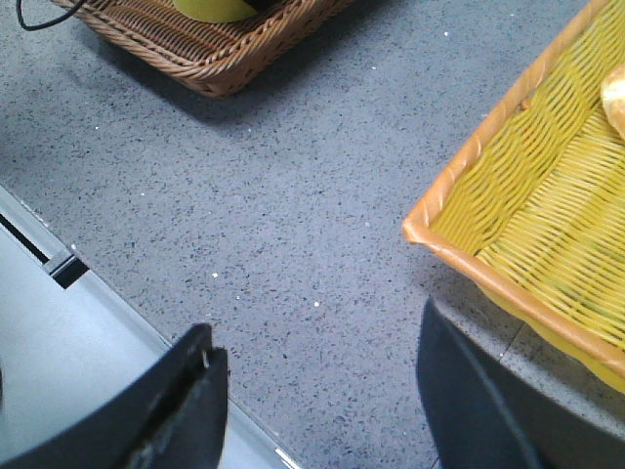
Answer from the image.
Depth-wise, the spot at pixel [475, 155] or the spot at pixel [580, 176]: which comes first?
Answer:
spot at pixel [475, 155]
How far does the spot at pixel [366, 270] lie from the point of view of this shot? Measure in metres. Leave out the unit.
Answer:
0.328
farther from camera: the spot at pixel [555, 50] or the spot at pixel [556, 282]?
Answer:
spot at pixel [555, 50]
Work out how far the spot at pixel [580, 176] is from the spot at pixel [556, 282]. Measure in metres. Leave out the unit.
Answer:
0.095
I need to know if the spot at pixel [109, 186] is closer than 0.7 meters to the camera. Return a boolean.
Answer:
True
Report the depth value at the spot at pixel [624, 204]. Measure in metres. Leave out the unit.
Answer:
0.337
